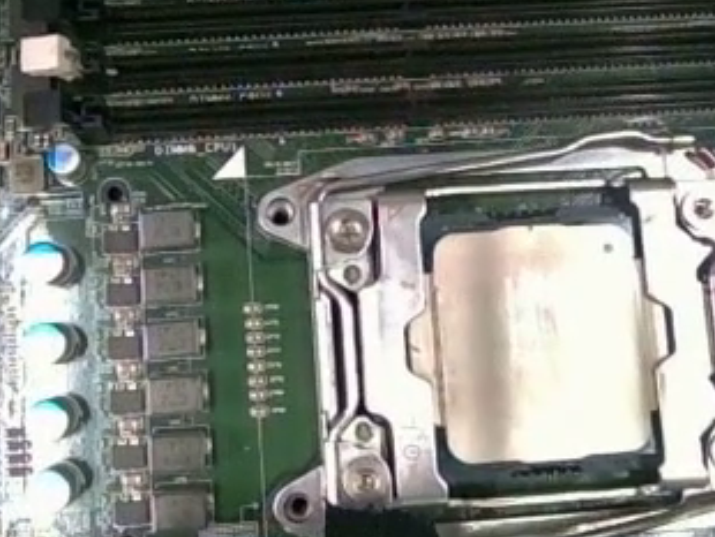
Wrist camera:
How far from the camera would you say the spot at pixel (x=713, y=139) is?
Around 19.0 centimetres.
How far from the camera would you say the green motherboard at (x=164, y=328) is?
Around 17.2 centimetres.
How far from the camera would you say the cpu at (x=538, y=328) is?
Around 17.7 centimetres.
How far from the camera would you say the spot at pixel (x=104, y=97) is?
Around 17.8 centimetres.
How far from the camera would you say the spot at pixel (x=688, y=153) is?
Around 18.8 centimetres.
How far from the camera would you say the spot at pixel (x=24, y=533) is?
Around 17.4 centimetres.
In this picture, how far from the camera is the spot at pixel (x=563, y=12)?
Close to 18.7 centimetres.
